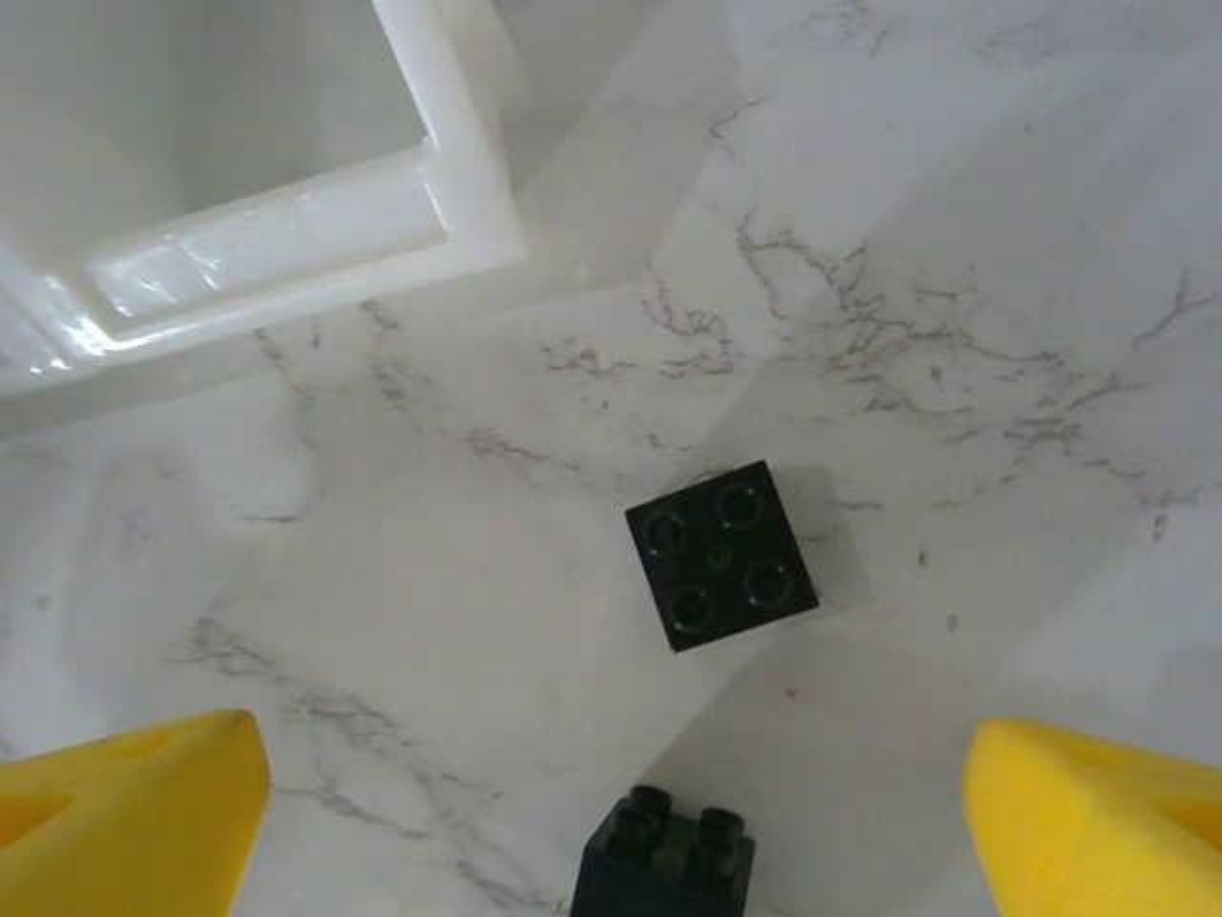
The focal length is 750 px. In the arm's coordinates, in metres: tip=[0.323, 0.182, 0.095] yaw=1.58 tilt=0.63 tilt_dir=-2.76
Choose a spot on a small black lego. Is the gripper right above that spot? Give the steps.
Small black lego: at (718, 553)
Going straight down, the gripper lands at: (709, 676)
Gap right in the picture ≈ 0.005 m
Gap up in the picture ≈ 0.027 m
Picture right, in the arm's axes = (cos(yaw), sin(yaw)) = (cos(1.58), sin(1.58)) = (-0.009, 1.000)
Picture up, in the arm's axes = (-sin(yaw), cos(yaw)) = (-1.000, -0.009)
Move = gap right × picture right + gap up × picture up = 0.005 × (-0.009, 1.000) + 0.027 × (-1.000, -0.009) = (-0.027, 0.005) m
Target = tip + move = (0.323, 0.182) + (-0.027, 0.005) = (0.296, 0.187) m
Distance to move = √((-0.027)² + 0.005²) = 0.027 m
Lined up (within 0.02 m)? 0.027 ≥ 0.02, so no
